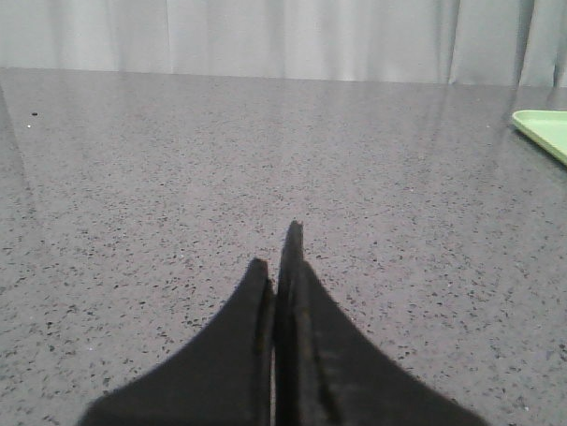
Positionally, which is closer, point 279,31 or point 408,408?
point 408,408

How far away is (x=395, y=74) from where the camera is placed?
717 mm

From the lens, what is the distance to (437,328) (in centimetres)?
22.6

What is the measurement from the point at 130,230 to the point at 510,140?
1.270 feet

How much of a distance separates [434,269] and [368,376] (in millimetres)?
212

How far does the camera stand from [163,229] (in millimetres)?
300

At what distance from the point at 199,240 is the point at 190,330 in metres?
0.080

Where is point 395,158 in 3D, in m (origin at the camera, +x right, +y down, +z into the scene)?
(0.104, -0.050, 0.424)

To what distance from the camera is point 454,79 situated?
2.342 ft

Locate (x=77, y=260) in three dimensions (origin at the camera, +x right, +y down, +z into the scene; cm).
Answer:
(-11.9, 2.7, 26.8)

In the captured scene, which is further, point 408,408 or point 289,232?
point 289,232

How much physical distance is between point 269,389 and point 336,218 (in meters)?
0.237

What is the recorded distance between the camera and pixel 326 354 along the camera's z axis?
76 mm

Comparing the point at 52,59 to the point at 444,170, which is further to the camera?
the point at 52,59

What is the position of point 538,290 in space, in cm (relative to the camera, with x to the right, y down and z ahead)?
(13.8, 4.2, 25.3)

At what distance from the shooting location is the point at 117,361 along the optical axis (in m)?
0.203

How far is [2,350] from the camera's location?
8.13 inches

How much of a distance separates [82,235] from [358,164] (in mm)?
235

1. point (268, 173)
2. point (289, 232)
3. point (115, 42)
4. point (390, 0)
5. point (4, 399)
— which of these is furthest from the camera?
point (115, 42)

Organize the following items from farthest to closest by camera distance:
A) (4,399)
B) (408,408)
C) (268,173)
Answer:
1. (268,173)
2. (4,399)
3. (408,408)

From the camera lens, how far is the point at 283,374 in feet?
0.313

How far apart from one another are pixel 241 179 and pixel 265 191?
3.0cm

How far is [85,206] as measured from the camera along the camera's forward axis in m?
0.326
